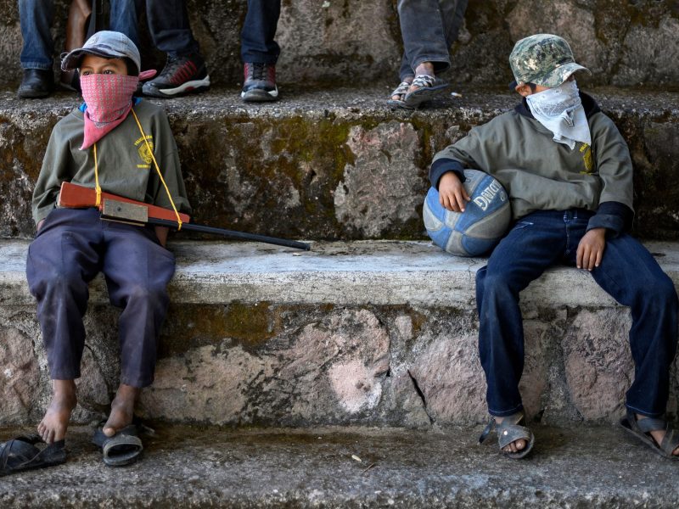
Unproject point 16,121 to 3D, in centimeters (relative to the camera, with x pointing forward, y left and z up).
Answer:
(333, 122, 50)

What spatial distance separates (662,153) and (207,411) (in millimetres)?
1969

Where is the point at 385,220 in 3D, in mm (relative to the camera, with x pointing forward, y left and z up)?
(3403, -179, 133)

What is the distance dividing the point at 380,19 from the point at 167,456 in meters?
2.37

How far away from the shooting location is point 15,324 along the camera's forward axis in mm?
2898

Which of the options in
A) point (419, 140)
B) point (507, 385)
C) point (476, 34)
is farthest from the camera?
point (476, 34)

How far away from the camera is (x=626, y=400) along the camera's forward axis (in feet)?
9.34

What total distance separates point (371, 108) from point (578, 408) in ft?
4.39

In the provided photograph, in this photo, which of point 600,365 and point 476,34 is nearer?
point 600,365

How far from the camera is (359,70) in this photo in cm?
421

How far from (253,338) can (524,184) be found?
106 cm

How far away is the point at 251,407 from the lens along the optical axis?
297 centimetres

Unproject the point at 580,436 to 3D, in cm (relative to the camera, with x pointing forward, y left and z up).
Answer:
(291, -79, -60)

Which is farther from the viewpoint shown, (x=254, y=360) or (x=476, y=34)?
(x=476, y=34)

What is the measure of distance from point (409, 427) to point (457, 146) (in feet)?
3.27

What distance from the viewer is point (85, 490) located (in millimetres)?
2539

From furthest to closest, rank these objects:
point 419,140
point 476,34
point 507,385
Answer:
point 476,34 → point 419,140 → point 507,385

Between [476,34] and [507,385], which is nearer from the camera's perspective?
[507,385]

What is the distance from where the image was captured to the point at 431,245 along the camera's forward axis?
3.29 metres

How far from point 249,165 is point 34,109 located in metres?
0.85

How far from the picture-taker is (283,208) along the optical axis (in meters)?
3.40

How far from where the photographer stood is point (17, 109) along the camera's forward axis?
11.1 feet

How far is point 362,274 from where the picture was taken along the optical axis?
2852 millimetres
